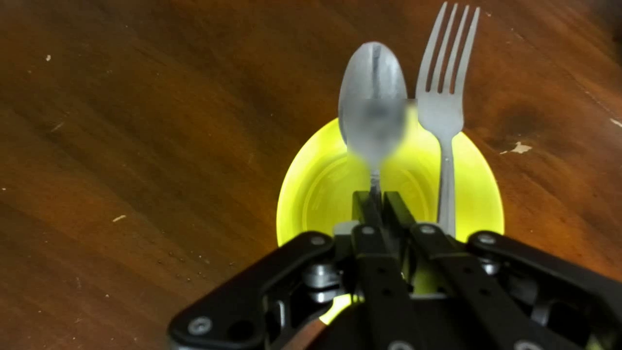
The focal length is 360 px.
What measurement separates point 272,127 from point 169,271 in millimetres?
103

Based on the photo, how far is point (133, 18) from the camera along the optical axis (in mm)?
211

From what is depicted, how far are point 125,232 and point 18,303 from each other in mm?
63

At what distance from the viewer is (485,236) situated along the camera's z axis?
0.119 meters

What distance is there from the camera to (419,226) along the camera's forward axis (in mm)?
130

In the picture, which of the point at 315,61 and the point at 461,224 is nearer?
the point at 461,224

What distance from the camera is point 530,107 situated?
252 millimetres

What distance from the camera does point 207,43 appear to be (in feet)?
0.712

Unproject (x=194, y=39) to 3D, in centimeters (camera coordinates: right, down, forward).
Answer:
(-7.2, -8.3, 21.6)

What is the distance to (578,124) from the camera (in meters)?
0.259

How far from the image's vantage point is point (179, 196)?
0.207 metres

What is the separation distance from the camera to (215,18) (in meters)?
0.219

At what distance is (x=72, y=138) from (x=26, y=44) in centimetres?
5.9

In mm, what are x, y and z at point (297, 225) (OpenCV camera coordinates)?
(-10, 28, 203)

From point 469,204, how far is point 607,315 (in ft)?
0.358

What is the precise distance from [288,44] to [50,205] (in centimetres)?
16.5

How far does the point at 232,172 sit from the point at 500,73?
7.72 inches

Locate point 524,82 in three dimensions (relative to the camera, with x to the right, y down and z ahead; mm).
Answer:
(149, -67, 253)

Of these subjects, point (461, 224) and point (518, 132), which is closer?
point (461, 224)

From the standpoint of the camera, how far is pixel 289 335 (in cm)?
10.8

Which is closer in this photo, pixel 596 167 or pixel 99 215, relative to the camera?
pixel 99 215
